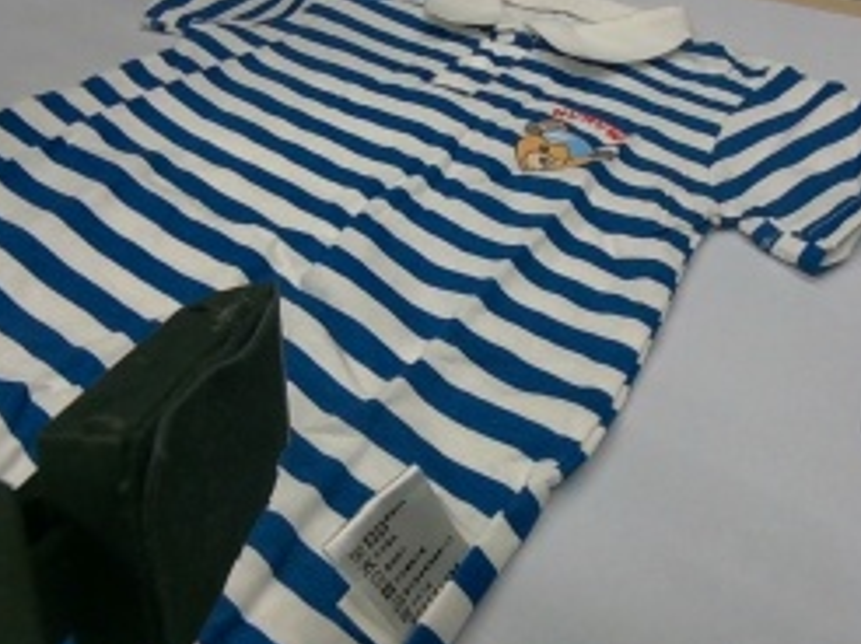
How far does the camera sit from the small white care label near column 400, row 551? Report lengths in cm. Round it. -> 15 cm
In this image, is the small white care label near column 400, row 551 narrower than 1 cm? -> No
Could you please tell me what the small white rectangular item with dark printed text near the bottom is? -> It is a care label.
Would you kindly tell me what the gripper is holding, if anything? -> The gripper does not appear to be holding anything in the visible part of the photo.
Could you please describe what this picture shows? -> A short-sleeved blue and white striped shirt with a white collar and a small cartoon design on the chest lies on a pale surface, with a dark gripper finger in the lower left.
